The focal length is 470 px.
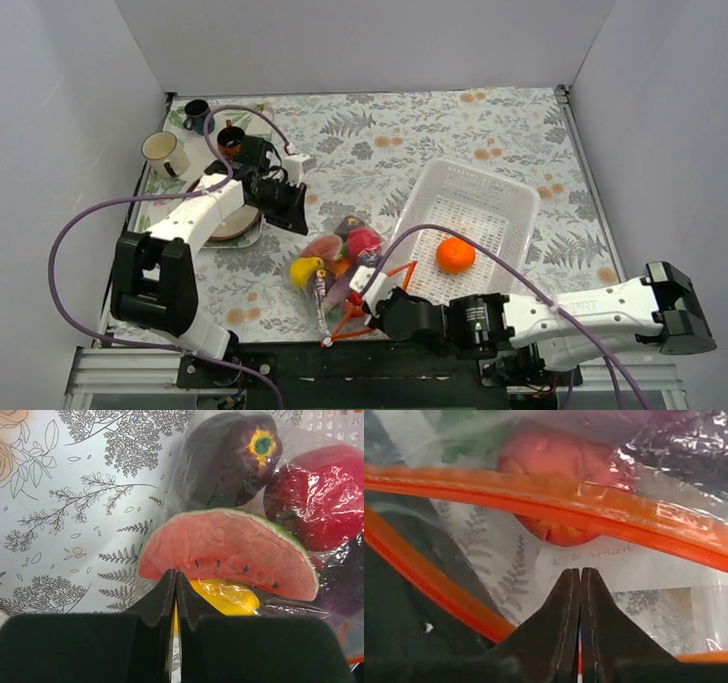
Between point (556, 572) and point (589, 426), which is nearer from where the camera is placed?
point (589, 426)

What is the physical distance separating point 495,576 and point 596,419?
13.7 cm

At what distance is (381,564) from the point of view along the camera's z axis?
10.54 inches

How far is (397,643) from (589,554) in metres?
0.117

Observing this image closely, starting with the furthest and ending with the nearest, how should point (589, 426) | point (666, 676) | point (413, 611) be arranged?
point (413, 611)
point (589, 426)
point (666, 676)

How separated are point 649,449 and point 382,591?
177mm

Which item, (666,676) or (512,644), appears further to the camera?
(512,644)

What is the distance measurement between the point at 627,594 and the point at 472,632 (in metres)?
0.093

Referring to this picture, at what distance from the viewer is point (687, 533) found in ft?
0.428

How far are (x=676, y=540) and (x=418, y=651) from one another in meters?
0.184

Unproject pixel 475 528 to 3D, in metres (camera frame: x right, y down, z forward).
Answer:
(-0.040, -0.011, 0.274)

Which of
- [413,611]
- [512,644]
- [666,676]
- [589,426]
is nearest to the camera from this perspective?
[666,676]

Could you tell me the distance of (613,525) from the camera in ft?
0.431

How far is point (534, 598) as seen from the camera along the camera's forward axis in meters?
0.276

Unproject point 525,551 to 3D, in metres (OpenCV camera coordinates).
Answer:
(-0.011, 0.003, 0.276)

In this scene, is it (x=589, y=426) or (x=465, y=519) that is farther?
(x=465, y=519)

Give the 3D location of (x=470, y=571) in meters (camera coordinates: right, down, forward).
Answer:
(-0.042, 0.014, 0.273)

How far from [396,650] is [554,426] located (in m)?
0.164

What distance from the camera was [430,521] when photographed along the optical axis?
0.272 meters

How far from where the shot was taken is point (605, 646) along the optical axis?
8.5 cm

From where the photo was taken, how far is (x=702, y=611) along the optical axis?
11.15 inches

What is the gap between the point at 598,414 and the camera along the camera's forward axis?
160mm

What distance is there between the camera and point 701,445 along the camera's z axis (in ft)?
0.492
